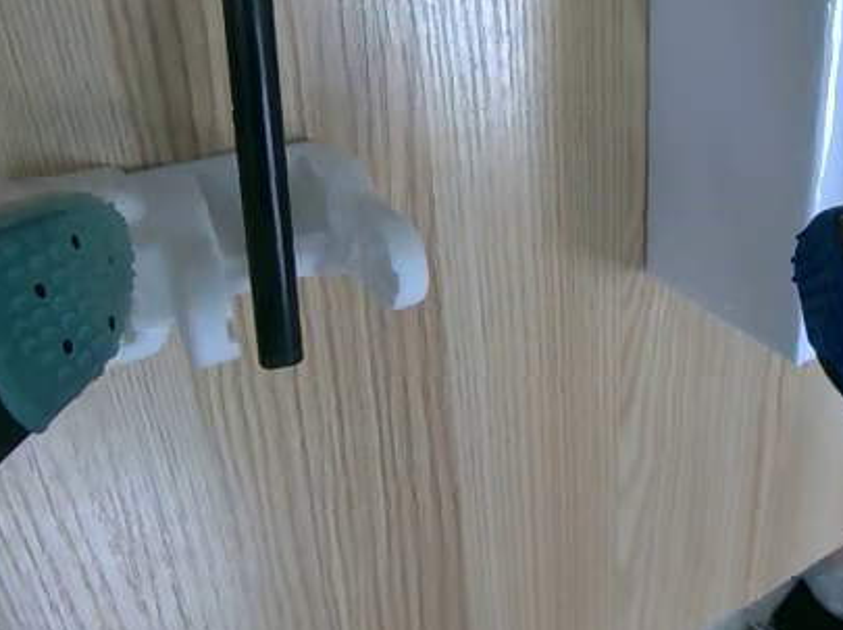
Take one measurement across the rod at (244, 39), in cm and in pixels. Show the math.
True size: about 1.1 cm
Edges: (225, 41), (274, 37)
Apparent size = sqrt((274 - 225)^2 + (41 - 37)^2) = 49 px
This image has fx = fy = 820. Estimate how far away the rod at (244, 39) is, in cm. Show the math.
Depth = focal length * true size / apparent size = 820 * 1.1 / 49 = 18.4 cm
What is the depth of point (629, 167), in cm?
29.3
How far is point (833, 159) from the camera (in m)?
0.23
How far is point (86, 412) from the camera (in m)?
0.22
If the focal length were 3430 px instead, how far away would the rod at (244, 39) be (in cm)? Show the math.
Depth = focal length * true size / apparent size = 3430 * 1.1 / 49 = 77.0 cm
